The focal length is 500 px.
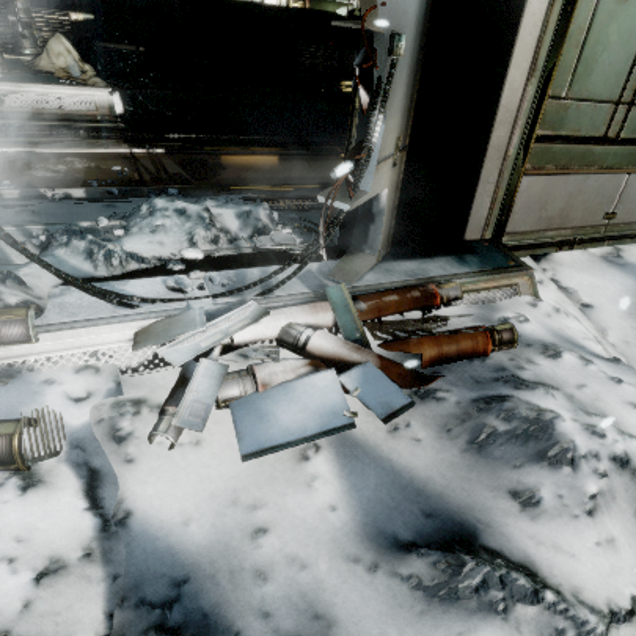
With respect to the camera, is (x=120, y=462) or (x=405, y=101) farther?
(x=405, y=101)

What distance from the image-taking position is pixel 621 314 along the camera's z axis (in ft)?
18.1

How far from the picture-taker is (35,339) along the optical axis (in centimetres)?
377

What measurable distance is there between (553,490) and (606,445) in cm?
51

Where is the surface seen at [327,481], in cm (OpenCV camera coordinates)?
(7, 111, 334)

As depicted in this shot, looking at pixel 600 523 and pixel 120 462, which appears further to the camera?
pixel 120 462

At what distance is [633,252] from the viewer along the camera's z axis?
6.73m

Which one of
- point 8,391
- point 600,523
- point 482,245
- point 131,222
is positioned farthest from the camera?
point 482,245

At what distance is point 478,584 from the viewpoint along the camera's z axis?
2451 millimetres

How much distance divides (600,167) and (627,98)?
2.51ft

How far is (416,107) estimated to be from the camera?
478 centimetres

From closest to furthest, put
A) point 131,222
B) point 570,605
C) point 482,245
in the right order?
point 570,605
point 131,222
point 482,245

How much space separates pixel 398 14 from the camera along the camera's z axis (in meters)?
3.72

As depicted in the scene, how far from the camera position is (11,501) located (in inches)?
116

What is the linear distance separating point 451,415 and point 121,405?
7.68 feet

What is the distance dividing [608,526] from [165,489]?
2.84m

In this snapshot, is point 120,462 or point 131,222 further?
point 131,222

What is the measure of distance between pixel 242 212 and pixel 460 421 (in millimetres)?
3218

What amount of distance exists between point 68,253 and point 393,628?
3902 millimetres

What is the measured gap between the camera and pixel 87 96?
9.58 metres

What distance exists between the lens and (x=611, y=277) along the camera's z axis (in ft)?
19.8

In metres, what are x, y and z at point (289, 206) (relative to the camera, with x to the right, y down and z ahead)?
(-0.34, -1.53, 7.34)

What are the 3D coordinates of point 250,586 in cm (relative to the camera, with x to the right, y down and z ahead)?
(-36, 148, 273)
